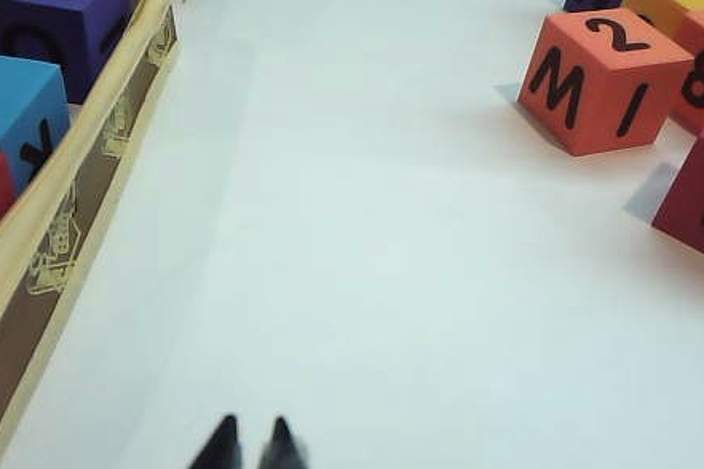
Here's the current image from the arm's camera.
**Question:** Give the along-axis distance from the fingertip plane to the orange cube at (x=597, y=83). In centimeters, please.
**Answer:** 24.1

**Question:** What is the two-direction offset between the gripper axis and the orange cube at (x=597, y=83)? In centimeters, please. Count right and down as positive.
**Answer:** [+13.1, +5.2]

